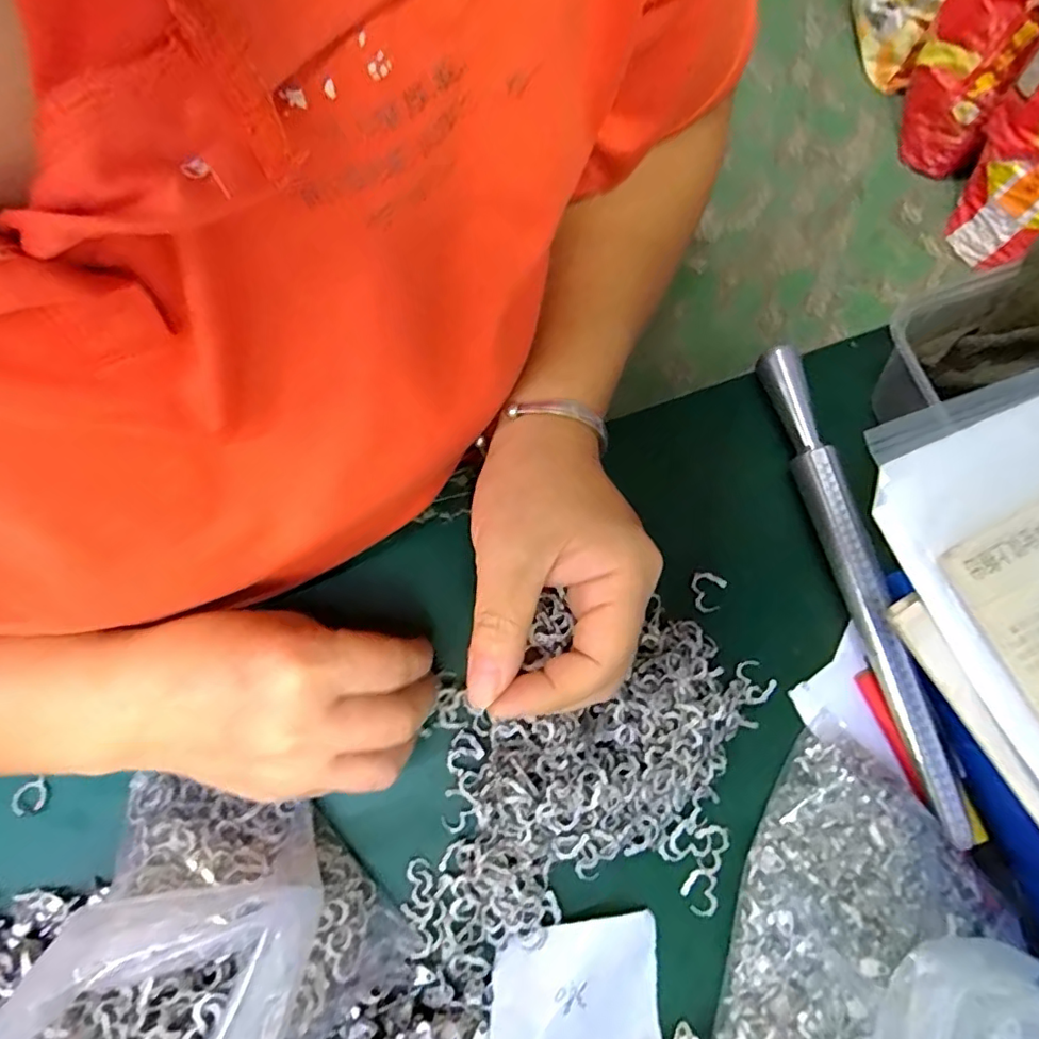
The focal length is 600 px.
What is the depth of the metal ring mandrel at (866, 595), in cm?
28.8
